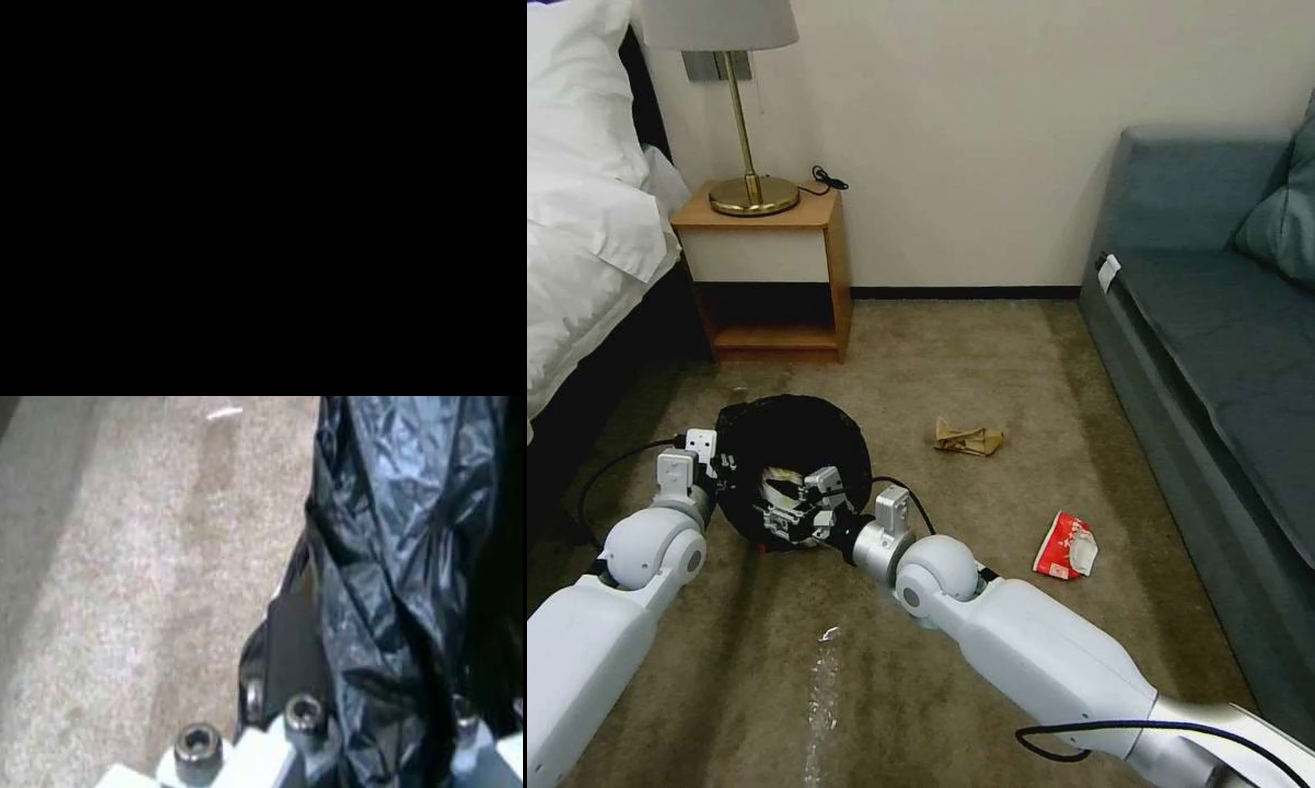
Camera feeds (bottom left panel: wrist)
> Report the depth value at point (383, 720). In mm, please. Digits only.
92
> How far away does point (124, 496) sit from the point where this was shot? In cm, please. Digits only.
70.1
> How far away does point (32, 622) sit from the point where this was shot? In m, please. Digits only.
0.619
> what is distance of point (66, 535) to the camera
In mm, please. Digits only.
683
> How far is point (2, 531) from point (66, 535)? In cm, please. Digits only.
9.8
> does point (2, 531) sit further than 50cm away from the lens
Yes.
